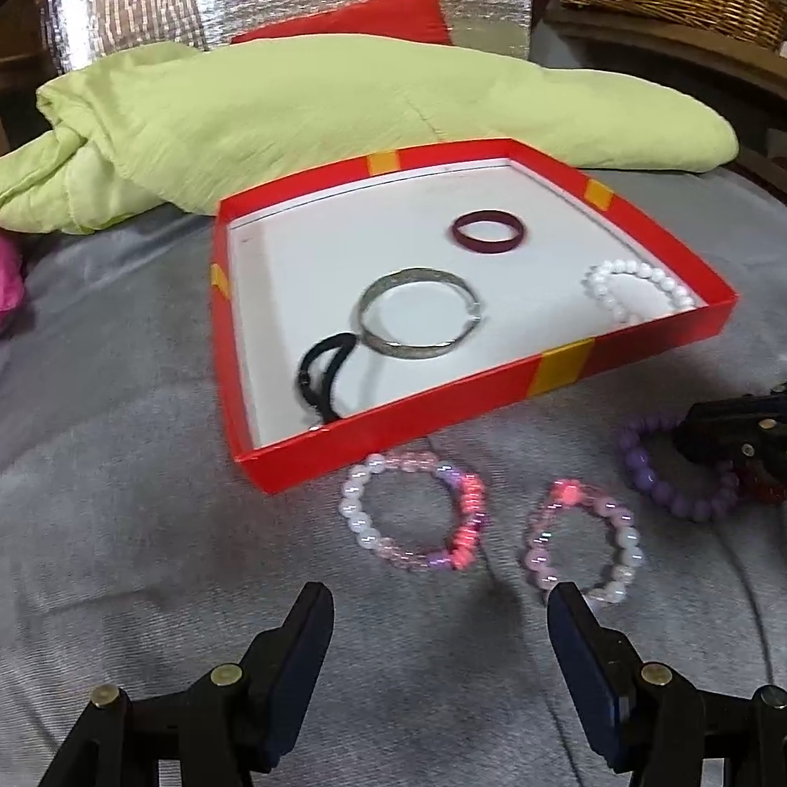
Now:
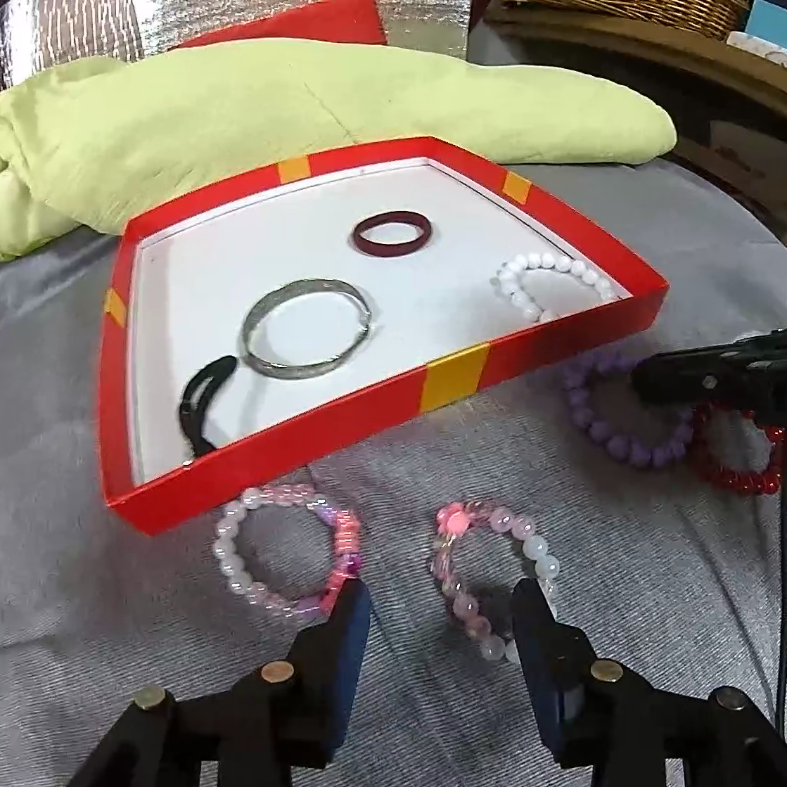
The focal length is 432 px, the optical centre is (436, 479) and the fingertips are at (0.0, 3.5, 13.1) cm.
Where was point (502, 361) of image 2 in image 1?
[600, 355]
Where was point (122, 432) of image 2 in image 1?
[239, 397]
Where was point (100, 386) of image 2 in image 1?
[211, 353]
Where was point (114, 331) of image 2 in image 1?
[222, 303]
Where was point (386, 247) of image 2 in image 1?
[483, 244]
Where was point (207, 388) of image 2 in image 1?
[334, 360]
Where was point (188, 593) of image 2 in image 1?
[312, 548]
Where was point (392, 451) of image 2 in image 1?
[506, 428]
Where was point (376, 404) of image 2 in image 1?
[492, 386]
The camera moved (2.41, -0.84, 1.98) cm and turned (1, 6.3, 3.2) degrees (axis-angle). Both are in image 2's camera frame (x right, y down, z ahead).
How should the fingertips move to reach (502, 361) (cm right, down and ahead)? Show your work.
Match in image 1: (600, 355)
Lens distortion: too large to triangulate
Estimated depth ≈ 16.6 cm
Right of the camera ≈ 2.6 cm
Down from the camera ≈ -4.7 cm
Offset = (right, down, depth) - fingertips = (2.6, -4.7, 16.6) - (0.0, 3.5, 13.1) = (2.6, -8.2, 3.5) cm
Between the fingers? no
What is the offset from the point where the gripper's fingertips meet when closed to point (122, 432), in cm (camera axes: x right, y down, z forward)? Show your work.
Match in image 1: (239, 397)
Lens distortion: too large to triangulate
Estimated depth ≈ 15.0 cm
Right of the camera ≈ -13.6 cm
Down from the camera ≈ -2.1 cm
Offset = (right, down, depth) - fingertips = (-13.6, -2.1, 15.0) - (0.0, 3.5, 13.1) = (-13.6, -5.6, 1.9) cm
Between the fingers? no
